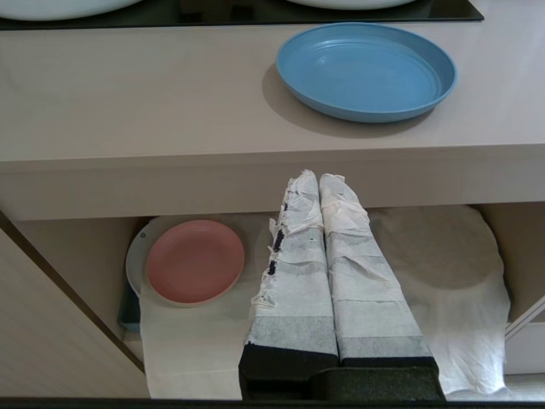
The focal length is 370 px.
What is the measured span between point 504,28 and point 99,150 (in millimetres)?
590

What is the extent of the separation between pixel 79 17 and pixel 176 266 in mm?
468

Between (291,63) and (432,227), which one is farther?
(432,227)

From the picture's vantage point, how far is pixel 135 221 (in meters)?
0.805

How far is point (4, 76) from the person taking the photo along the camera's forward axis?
18.44 inches

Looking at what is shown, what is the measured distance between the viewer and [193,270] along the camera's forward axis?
2.537ft

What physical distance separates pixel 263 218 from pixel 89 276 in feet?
1.204

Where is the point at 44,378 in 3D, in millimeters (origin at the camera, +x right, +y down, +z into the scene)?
(-506, 386, 828)

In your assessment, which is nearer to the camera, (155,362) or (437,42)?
(437,42)

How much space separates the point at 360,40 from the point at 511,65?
0.663 ft

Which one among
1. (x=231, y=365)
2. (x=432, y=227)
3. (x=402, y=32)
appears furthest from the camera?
(x=432, y=227)

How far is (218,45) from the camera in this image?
50.4 centimetres

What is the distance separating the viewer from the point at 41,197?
412mm

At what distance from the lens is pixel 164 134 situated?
38.4cm

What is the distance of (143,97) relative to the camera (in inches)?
16.92

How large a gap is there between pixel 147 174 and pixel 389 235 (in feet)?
1.971

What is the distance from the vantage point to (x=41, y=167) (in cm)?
37.5

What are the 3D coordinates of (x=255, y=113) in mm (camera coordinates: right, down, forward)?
(-18, -99, 403)

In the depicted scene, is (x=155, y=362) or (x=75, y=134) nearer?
(x=75, y=134)

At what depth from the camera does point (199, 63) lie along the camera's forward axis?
0.476 metres

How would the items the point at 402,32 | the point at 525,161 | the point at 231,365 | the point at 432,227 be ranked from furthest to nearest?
1. the point at 432,227
2. the point at 231,365
3. the point at 402,32
4. the point at 525,161

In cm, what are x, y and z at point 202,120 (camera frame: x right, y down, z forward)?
(-7.4, -9.0, 39.8)

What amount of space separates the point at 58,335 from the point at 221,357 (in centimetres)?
29.3
